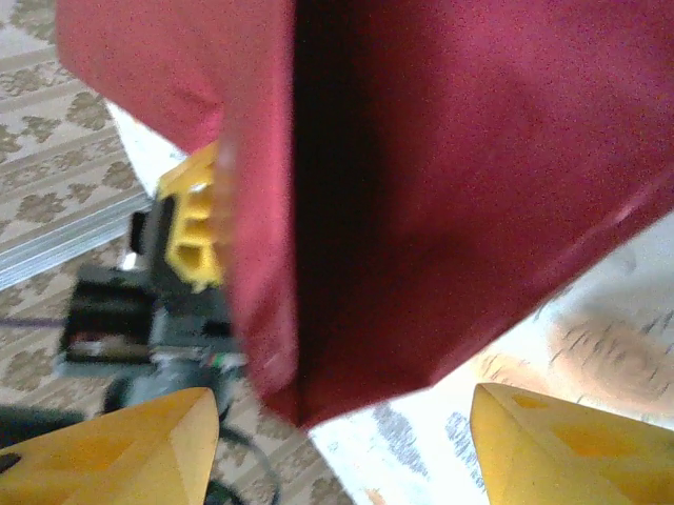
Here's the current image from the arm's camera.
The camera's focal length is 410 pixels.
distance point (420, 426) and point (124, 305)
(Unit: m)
0.155
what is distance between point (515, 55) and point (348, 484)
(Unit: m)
0.536
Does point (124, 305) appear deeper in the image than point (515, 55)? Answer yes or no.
Yes
